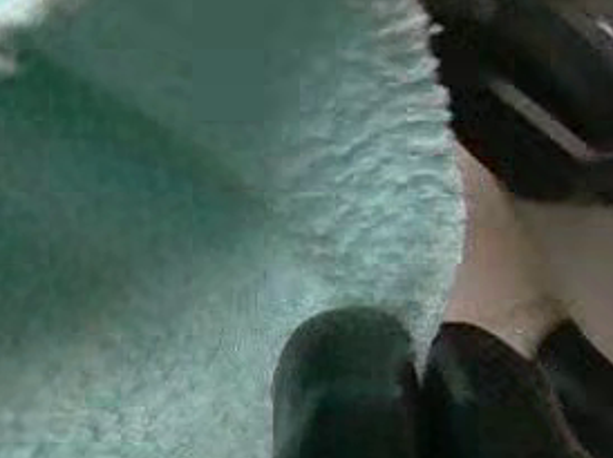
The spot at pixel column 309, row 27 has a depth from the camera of 8 cm.
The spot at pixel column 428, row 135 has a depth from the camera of 9 cm.
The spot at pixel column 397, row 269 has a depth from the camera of 10 cm.
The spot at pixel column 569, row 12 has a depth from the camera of 24 cm.
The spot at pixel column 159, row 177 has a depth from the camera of 10 cm.
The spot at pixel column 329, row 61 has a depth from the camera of 8 cm.
